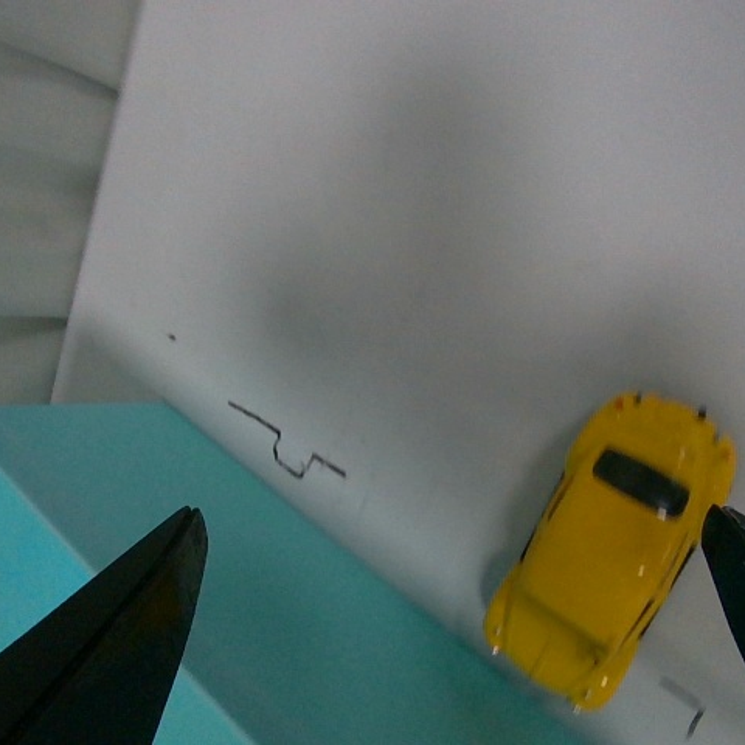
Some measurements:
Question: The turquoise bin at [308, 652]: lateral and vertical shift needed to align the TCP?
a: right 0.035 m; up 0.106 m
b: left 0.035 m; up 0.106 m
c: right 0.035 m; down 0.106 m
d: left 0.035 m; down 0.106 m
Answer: d

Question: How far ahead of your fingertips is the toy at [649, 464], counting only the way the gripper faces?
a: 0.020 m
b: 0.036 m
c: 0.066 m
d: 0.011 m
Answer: c

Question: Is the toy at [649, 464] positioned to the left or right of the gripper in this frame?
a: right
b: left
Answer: a

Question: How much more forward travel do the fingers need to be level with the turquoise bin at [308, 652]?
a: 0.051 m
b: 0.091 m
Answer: a

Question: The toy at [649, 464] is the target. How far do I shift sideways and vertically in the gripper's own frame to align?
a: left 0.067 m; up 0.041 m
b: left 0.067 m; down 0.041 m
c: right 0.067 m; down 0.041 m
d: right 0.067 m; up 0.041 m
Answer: c

